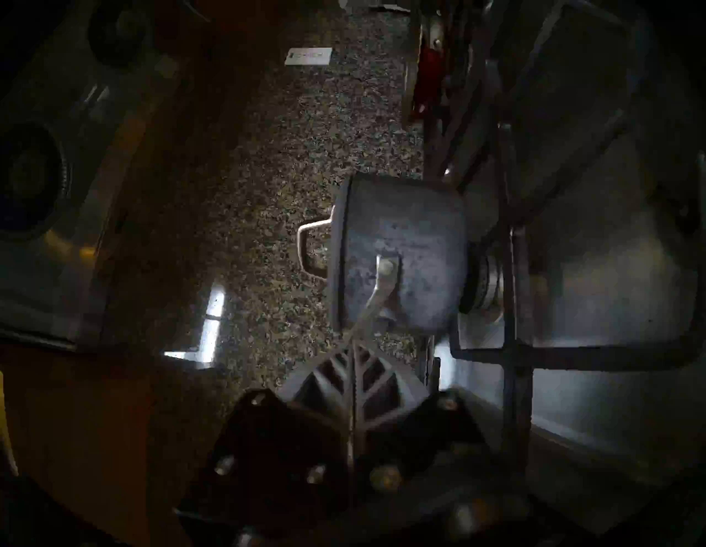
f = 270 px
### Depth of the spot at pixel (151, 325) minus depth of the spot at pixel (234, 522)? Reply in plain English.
It's 39.8 cm deeper.

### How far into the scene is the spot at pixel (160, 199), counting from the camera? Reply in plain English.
50.4 cm from the camera.

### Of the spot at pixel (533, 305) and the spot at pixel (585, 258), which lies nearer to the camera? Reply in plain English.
The spot at pixel (585, 258), I think.

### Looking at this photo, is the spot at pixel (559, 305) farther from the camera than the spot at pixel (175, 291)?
No.

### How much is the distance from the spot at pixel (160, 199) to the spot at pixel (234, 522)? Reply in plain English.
Approximately 62.6 cm.

